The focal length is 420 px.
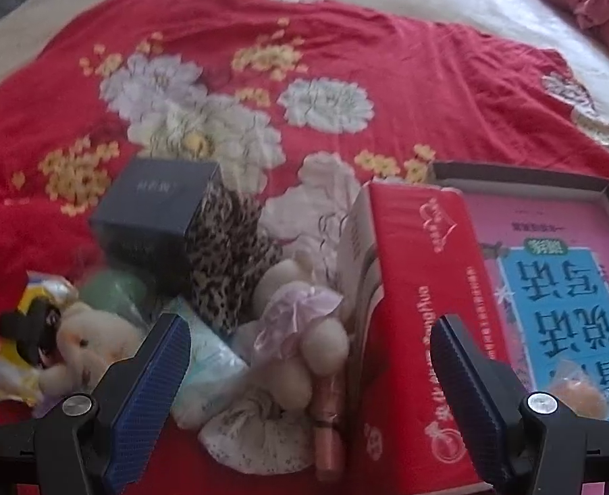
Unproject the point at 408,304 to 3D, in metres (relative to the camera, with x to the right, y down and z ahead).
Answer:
(0.051, 0.029, 0.199)

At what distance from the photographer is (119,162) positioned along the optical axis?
363 millimetres

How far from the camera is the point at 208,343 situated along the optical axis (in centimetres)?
23.3

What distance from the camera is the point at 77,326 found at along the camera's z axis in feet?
0.702

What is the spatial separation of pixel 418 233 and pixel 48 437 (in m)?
0.201

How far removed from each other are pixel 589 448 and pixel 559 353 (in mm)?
245

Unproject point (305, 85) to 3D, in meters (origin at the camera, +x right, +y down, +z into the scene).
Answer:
(0.001, -0.190, 0.464)

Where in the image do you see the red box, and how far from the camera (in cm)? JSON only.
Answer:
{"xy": [416, 343], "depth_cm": 18.6}

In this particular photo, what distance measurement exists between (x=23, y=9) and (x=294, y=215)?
78.3 centimetres

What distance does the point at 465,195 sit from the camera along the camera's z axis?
0.355 metres

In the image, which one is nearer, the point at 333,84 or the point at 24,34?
the point at 333,84

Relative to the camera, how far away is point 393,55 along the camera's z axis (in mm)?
528

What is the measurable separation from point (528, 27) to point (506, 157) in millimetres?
527

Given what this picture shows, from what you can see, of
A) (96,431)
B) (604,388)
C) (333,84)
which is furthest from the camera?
(333,84)

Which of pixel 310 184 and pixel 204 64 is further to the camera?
pixel 204 64

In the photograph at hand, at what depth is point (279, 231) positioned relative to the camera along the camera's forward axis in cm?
32.4

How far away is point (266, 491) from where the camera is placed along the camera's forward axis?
8.09 inches

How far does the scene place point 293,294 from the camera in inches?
9.11
